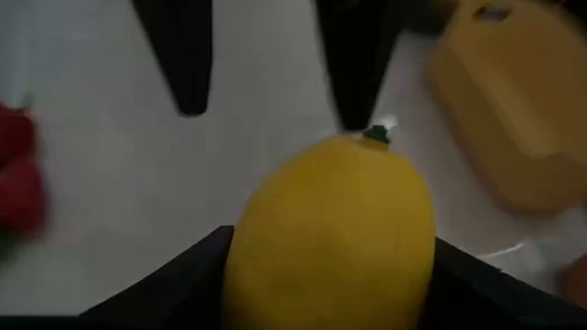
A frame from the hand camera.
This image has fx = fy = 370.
[INFO] further back: the surface at [441, 215] or the yellow lemon at [327, 269]: The surface at [441, 215]
[INFO] the surface at [228, 52] distance from lens: 0.300 meters
[INFO] camera-to-surface at [2, 10] distance: 0.245 meters
